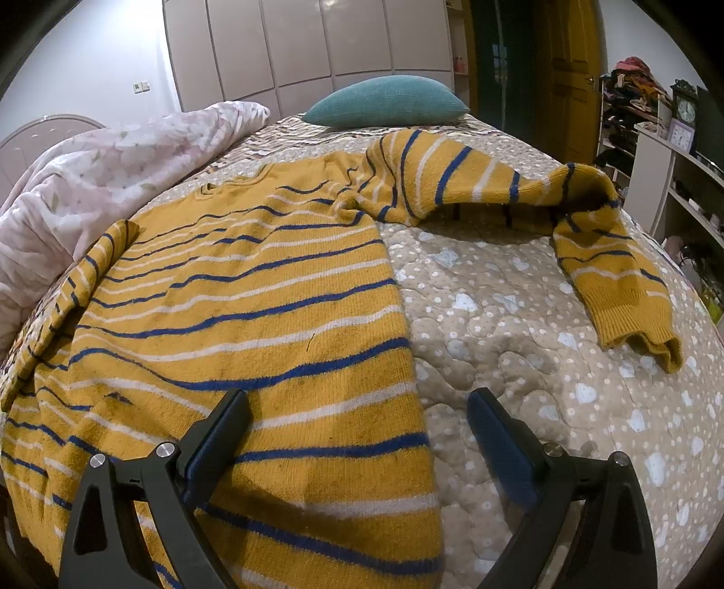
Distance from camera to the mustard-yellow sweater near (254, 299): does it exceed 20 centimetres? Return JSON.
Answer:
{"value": false}
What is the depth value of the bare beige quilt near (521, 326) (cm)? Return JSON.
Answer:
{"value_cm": 13.4}
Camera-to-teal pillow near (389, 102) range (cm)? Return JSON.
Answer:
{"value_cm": 52.6}
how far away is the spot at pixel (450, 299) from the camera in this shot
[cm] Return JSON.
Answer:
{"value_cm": 15.3}
